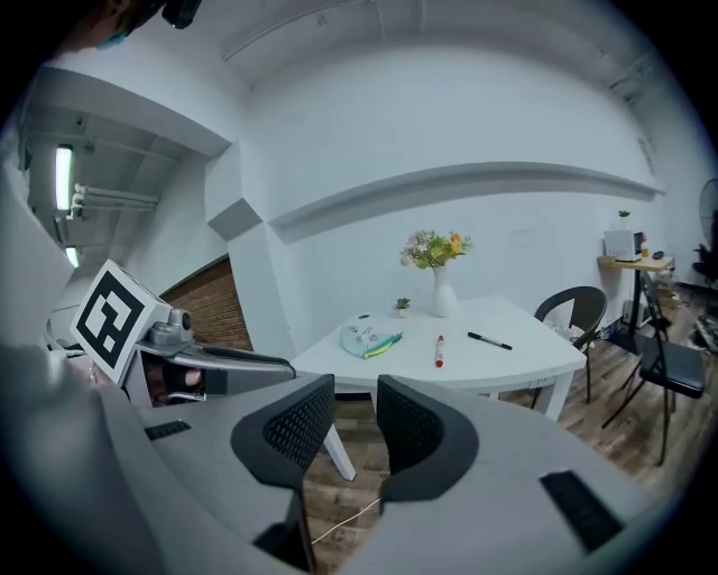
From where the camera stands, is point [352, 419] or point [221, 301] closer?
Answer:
Point [352, 419]
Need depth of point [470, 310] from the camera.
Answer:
23.6 inches
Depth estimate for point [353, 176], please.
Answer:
32.6 inches
